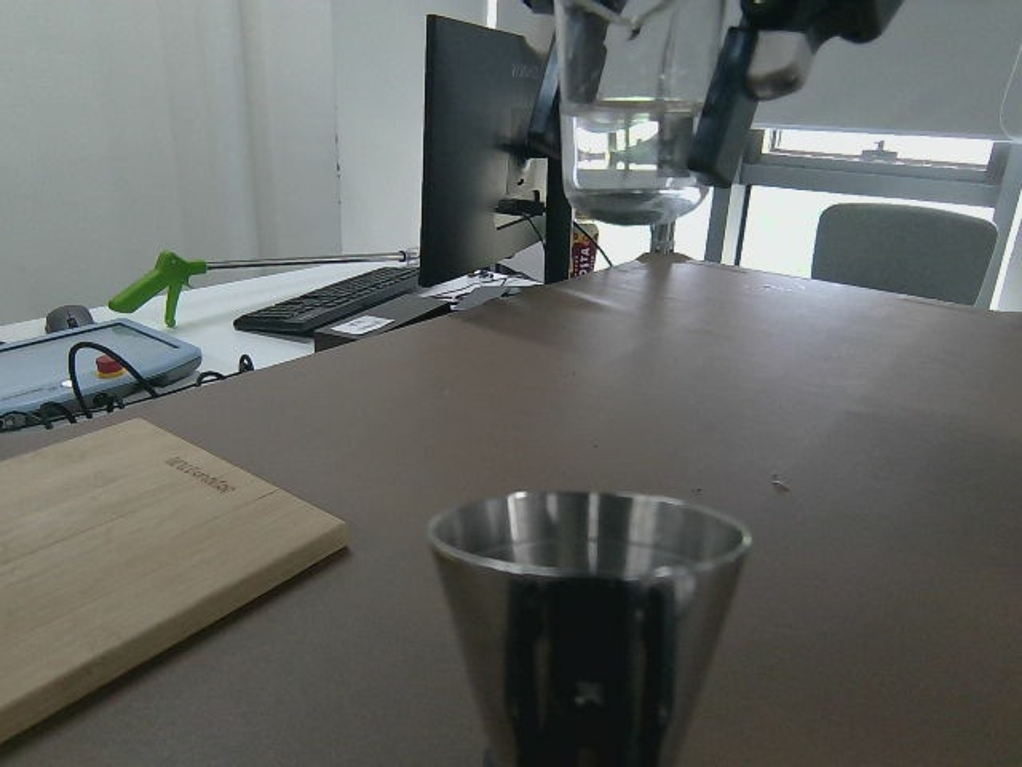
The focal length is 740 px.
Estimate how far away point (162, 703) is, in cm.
33.6
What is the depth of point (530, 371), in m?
0.764
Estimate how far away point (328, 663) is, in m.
0.365
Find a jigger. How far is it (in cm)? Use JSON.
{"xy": [586, 598], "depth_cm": 12.6}
